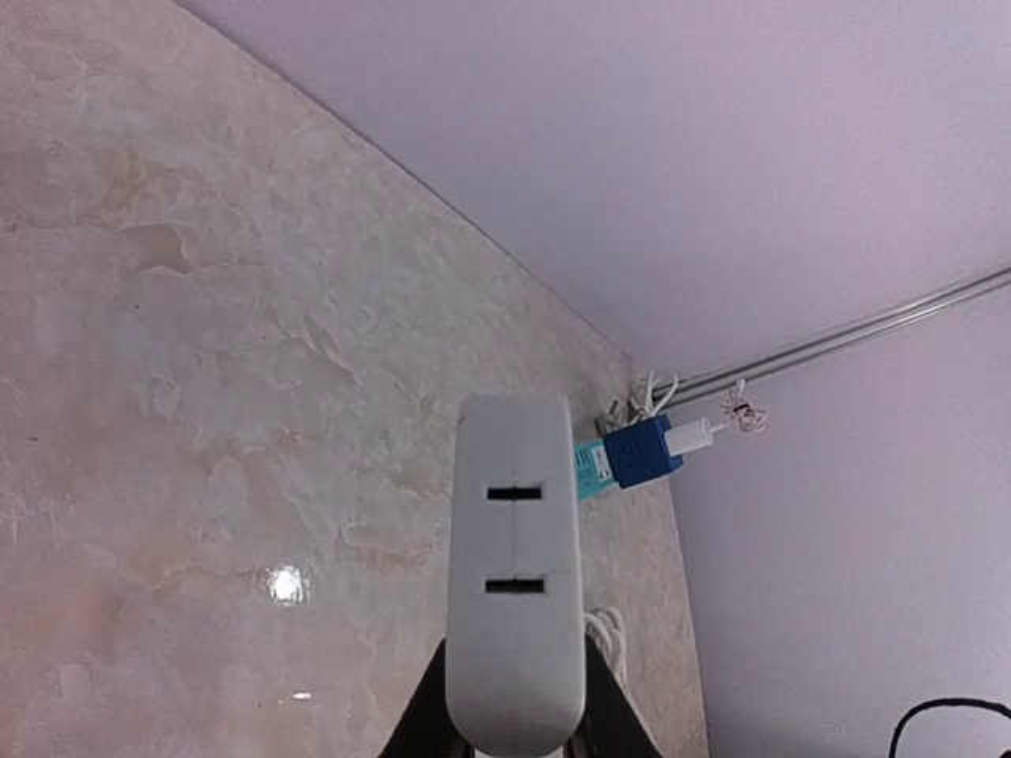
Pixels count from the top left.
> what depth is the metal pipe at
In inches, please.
30.5
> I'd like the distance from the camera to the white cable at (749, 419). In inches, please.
21.3
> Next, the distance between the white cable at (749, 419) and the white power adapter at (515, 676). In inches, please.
21.4
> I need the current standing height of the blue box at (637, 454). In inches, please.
3.6
